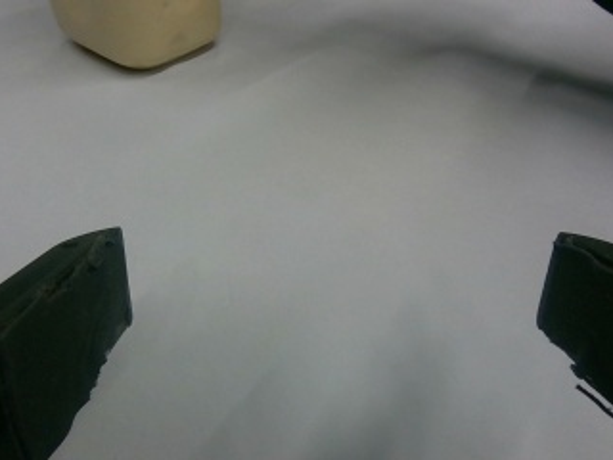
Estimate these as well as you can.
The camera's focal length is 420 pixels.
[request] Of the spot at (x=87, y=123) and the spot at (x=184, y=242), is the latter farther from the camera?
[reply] Nope.
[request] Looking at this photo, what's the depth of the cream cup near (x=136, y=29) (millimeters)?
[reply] About 227 millimeters from the camera.
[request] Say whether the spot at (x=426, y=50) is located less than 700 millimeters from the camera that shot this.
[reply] Yep.
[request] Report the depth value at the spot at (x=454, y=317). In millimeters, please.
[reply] It's roughly 163 millimeters from the lens.
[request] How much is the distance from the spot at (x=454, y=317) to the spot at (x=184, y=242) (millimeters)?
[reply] Around 112 millimeters, point to point.
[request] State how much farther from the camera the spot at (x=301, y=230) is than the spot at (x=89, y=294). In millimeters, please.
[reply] It's 111 millimeters farther away.
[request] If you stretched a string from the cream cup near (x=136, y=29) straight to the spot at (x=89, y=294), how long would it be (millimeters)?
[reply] That's roughly 206 millimeters.
